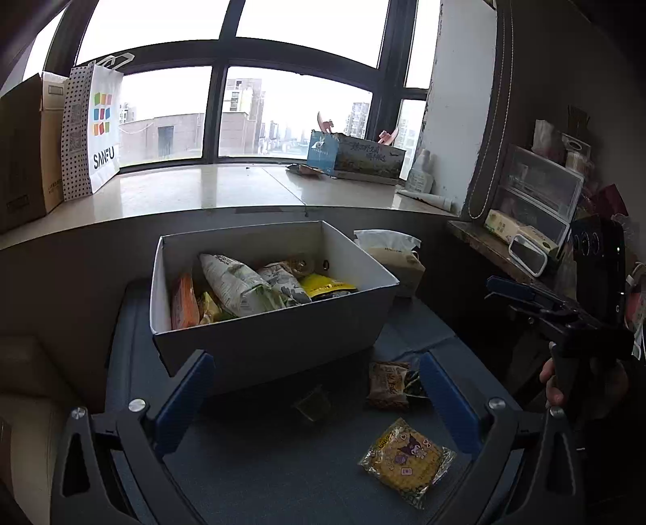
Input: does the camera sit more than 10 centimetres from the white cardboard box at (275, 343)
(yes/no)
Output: Yes.
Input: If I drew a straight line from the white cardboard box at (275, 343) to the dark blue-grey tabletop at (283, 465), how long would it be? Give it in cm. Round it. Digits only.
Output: 14
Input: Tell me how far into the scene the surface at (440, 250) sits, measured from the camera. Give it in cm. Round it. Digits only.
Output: 75
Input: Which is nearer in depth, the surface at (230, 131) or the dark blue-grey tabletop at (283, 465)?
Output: dark blue-grey tabletop at (283, 465)
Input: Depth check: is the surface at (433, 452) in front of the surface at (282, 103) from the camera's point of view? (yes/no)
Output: Yes.
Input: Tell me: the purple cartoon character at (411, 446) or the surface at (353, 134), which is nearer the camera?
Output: purple cartoon character at (411, 446)
